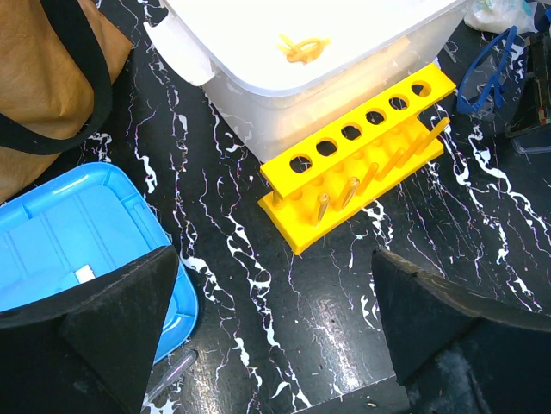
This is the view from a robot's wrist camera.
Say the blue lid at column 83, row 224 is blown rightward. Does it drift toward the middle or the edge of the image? the middle
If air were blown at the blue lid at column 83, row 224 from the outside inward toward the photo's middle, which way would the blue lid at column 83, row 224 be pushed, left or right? right
